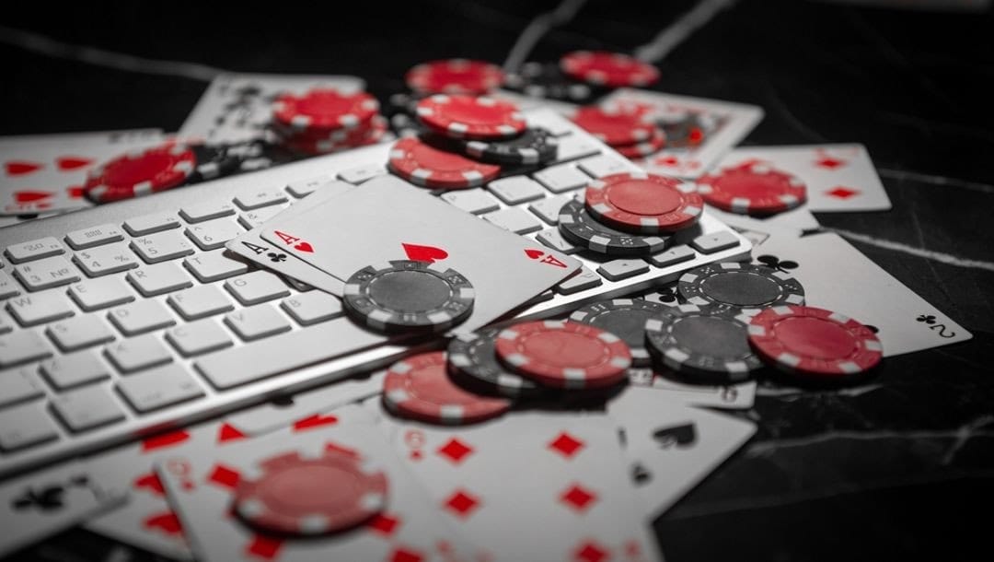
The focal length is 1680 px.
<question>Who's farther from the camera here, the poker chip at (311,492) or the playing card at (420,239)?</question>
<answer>It would be the playing card.</answer>
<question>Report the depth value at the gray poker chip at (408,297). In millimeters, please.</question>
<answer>Depth: 508 millimeters.</answer>
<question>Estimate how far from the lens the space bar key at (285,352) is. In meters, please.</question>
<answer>0.488 meters from the camera.</answer>
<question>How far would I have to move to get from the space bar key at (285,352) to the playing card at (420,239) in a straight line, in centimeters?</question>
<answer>The distance is about 7.5 centimeters.</answer>
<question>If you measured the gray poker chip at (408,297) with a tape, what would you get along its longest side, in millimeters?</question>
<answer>Estimated 40 millimeters.</answer>
